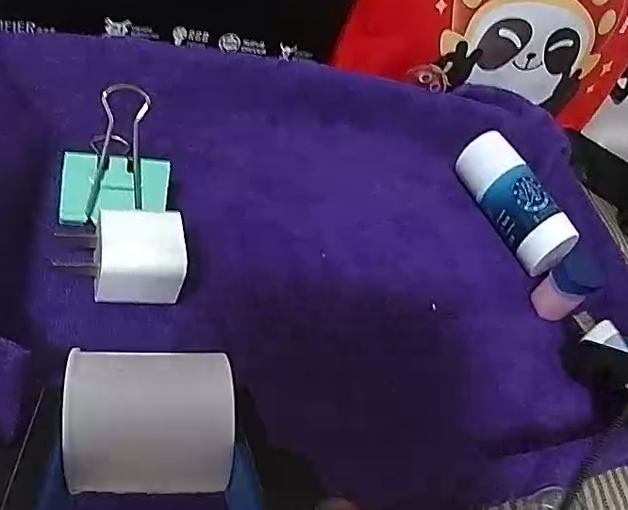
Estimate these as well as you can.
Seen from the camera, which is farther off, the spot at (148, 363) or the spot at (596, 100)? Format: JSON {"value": "spot at (596, 100)"}
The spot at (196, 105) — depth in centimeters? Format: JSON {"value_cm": 26.1}
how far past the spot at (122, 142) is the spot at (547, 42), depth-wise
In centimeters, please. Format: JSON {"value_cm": 9.8}
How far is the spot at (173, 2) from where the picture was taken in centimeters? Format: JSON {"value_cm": 27.3}
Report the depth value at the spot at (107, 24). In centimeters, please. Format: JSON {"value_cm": 26.9}
